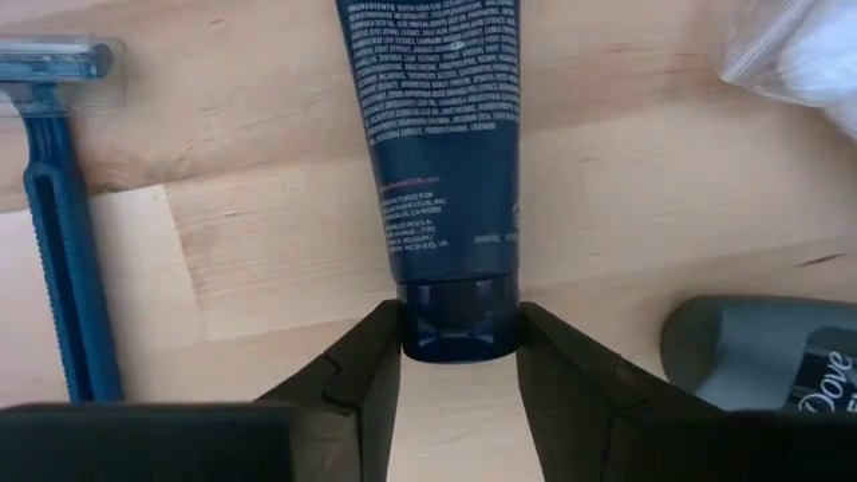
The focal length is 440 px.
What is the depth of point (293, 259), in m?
0.120
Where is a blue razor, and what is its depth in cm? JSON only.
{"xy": [60, 229], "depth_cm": 11.4}
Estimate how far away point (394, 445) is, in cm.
13.0
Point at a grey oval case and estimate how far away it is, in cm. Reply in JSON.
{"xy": [763, 355], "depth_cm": 9.9}
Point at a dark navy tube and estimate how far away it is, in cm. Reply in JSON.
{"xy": [435, 147], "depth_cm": 9.2}
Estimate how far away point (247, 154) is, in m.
0.115
